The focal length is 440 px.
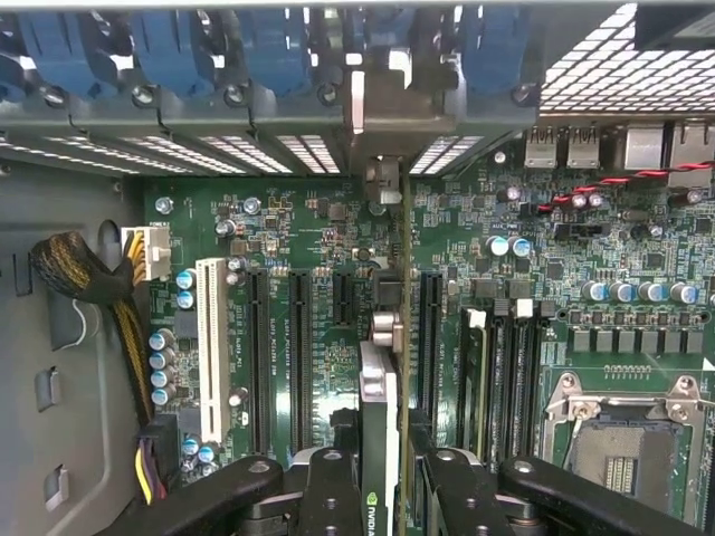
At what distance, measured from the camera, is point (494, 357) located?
0.691 ft

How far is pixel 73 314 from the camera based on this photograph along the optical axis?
0.547ft

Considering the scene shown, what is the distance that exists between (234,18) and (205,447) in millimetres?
195

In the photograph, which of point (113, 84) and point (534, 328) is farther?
point (534, 328)

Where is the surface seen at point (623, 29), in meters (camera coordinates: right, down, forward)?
(0.058, -0.053, 0.094)

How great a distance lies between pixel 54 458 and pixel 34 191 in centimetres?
9.9

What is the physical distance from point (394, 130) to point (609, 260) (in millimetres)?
155

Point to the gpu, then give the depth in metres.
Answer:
[379, 420], 0.121 metres

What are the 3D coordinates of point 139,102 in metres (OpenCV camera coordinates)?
(-0.048, -0.038, 0.097)

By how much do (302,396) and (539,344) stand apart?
4.62 inches

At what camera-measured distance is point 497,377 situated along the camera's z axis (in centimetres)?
21.2

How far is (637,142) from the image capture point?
0.566 ft

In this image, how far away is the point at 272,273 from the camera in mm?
212

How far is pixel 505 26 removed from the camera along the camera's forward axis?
7.7 cm

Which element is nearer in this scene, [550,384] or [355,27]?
[355,27]

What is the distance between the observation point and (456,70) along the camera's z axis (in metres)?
0.092

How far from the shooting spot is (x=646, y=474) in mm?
215

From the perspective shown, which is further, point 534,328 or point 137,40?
point 534,328
